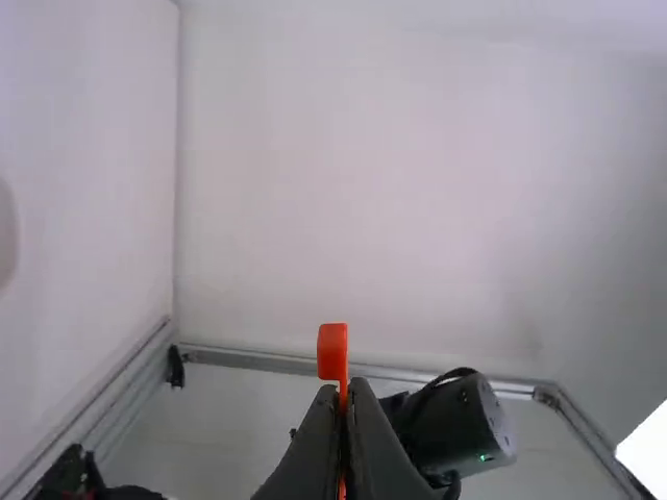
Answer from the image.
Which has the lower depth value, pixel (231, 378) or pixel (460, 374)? pixel (460, 374)
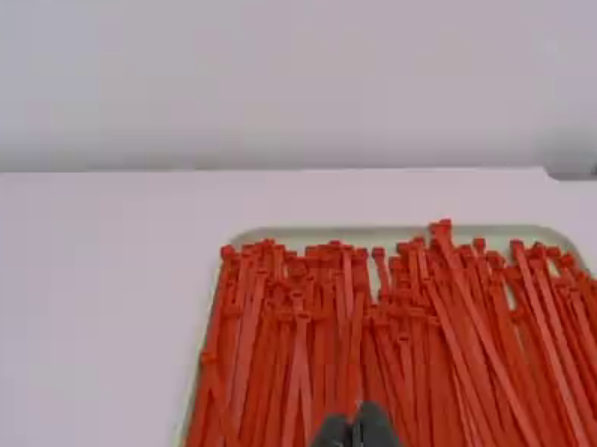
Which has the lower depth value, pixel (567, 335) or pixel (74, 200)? pixel (567, 335)
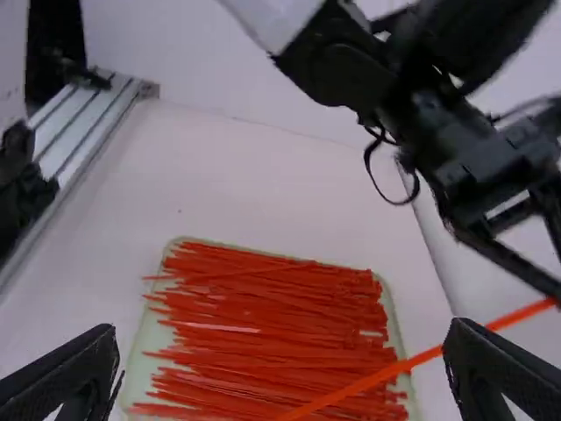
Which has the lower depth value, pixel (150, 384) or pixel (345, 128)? pixel (150, 384)
